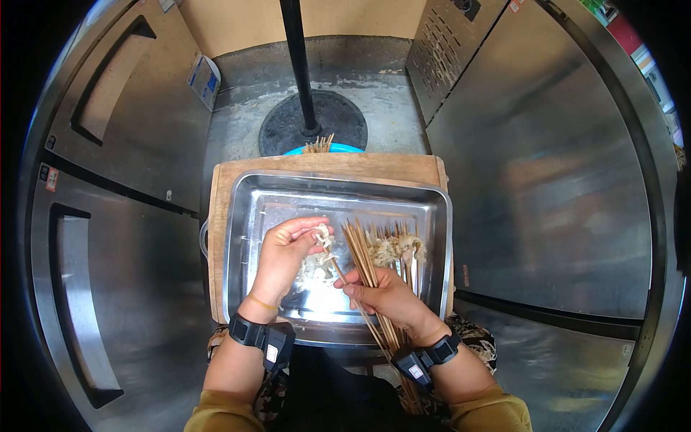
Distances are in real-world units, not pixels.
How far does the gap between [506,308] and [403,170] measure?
0.375 m

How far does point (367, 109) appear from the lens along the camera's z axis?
84.5 centimetres

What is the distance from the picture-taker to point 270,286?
24.7cm

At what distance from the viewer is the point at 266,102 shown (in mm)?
804

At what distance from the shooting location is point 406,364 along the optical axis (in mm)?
252

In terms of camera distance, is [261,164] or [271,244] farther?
[261,164]

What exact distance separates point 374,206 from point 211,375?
0.387 m

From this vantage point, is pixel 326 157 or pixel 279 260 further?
pixel 326 157

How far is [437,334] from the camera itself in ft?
0.846

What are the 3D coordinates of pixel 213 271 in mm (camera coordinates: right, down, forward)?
(-274, 98, 362)

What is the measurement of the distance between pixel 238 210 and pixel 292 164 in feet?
0.435

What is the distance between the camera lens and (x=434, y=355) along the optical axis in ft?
0.825

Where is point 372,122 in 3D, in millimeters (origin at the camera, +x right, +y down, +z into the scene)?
(71, -402, 840)

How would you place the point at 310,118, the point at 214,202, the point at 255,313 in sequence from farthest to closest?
the point at 310,118 → the point at 214,202 → the point at 255,313

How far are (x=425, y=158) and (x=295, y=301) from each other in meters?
0.375

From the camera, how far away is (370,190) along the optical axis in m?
0.400

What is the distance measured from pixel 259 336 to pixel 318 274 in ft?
0.533

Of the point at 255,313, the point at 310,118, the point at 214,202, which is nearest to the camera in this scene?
the point at 255,313

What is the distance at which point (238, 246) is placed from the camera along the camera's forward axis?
0.349 meters

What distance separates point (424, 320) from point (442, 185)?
0.275 m

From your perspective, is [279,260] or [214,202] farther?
[214,202]

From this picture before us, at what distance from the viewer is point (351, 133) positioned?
76.2 centimetres

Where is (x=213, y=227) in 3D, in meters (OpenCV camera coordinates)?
(-0.275, 0.012, 0.371)
